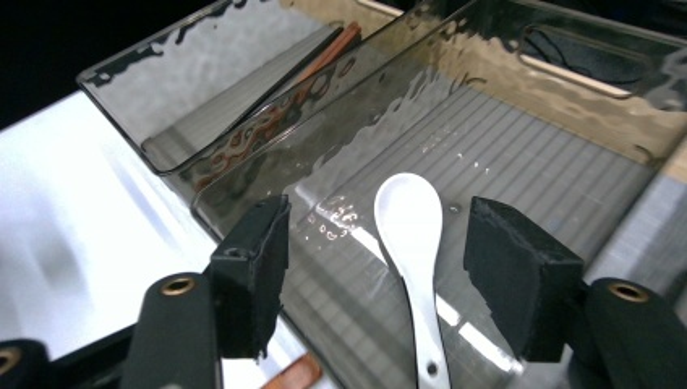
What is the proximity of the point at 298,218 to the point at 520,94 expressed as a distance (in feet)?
0.677

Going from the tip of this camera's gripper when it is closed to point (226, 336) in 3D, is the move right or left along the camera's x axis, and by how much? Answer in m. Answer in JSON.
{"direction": "left", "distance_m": 0.033}

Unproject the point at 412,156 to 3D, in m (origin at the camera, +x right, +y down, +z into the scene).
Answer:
(0.054, -0.029, 0.273)

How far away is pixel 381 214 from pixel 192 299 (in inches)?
6.79

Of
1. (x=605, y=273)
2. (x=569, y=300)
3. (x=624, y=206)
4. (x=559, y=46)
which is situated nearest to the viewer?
(x=569, y=300)

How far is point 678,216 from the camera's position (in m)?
0.215

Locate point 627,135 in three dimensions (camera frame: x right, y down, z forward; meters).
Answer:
(0.198, -0.041, 0.243)

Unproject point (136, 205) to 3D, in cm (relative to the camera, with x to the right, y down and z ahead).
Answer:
(-16.9, 0.9, 28.8)

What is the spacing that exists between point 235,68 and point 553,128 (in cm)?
29.3

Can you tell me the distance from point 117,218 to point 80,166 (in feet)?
0.293

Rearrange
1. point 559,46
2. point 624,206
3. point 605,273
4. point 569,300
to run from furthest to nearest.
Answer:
point 559,46 → point 624,206 → point 605,273 → point 569,300

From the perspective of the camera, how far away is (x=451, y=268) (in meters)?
0.217

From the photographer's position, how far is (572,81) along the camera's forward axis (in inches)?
10.08

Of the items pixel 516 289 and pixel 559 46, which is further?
pixel 559 46

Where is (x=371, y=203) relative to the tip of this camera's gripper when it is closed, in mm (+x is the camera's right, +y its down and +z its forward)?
(12, 0, 141)

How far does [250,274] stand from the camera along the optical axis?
0.069 meters

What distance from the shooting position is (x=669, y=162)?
231 mm

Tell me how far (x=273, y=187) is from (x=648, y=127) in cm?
25.1

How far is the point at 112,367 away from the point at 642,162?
0.311m

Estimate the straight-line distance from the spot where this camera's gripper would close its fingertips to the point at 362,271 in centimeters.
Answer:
11.9

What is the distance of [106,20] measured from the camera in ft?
1.430

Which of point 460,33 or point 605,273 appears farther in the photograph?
point 460,33

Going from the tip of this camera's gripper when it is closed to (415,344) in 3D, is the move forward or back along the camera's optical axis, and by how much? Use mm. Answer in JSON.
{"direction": "forward", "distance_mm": 74}

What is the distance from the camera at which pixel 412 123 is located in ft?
0.954

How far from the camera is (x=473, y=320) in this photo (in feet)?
0.648

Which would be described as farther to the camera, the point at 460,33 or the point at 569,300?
the point at 460,33

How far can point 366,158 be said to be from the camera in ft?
0.890
